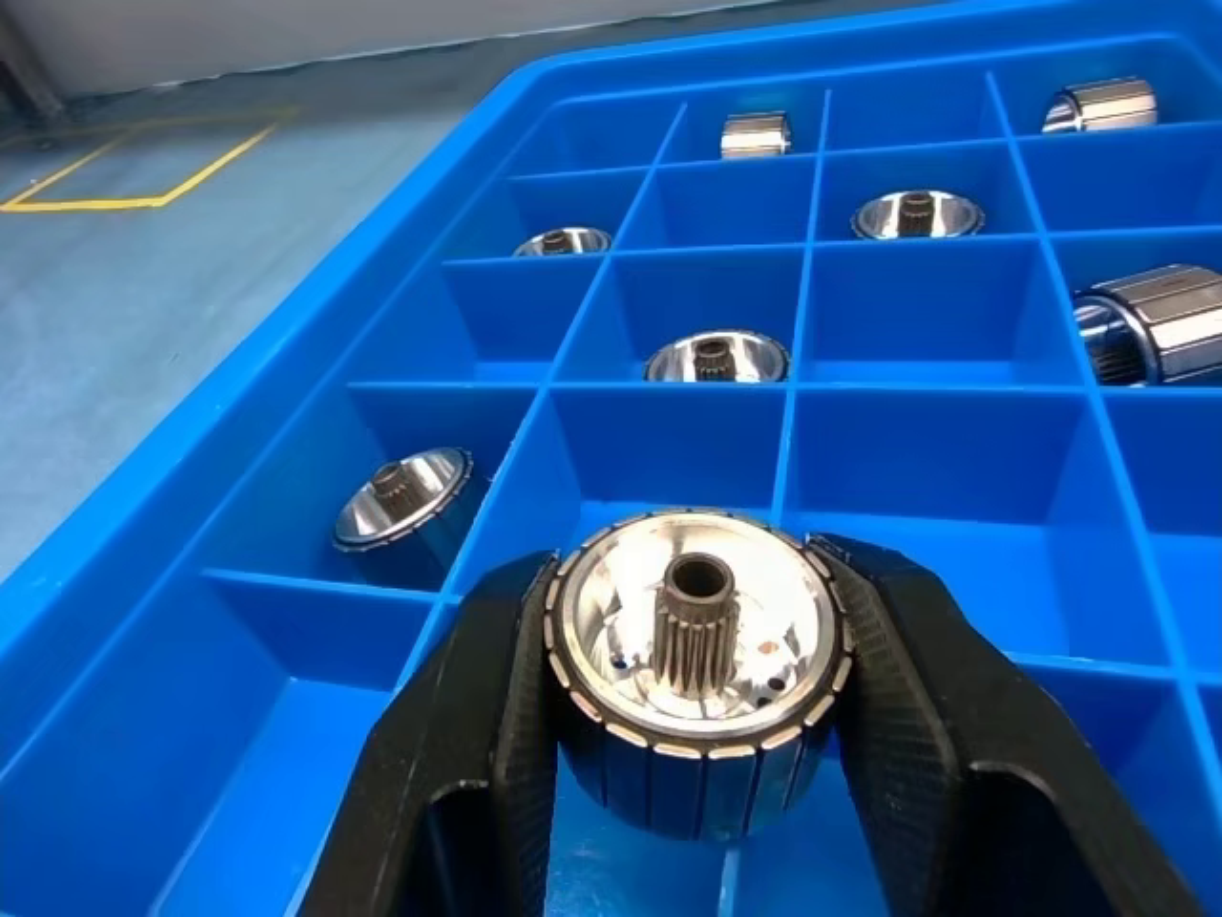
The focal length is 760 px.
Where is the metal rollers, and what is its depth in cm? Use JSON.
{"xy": [694, 660], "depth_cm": 7.8}
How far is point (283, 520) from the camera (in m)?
0.15
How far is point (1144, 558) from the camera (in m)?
0.10
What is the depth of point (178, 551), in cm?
13.2
